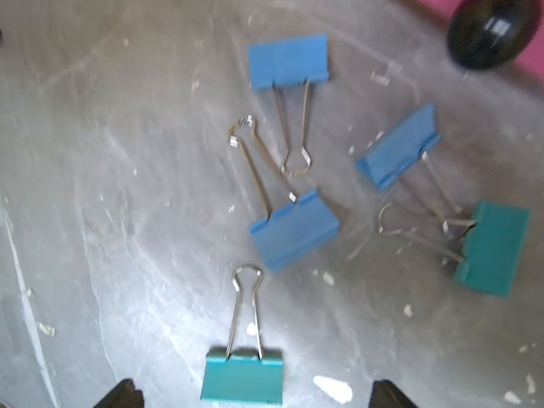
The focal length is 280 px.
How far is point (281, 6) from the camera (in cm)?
20.1
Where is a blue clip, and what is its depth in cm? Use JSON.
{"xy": [414, 136], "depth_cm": 18.0}
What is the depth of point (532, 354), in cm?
18.1
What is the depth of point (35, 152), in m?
0.209
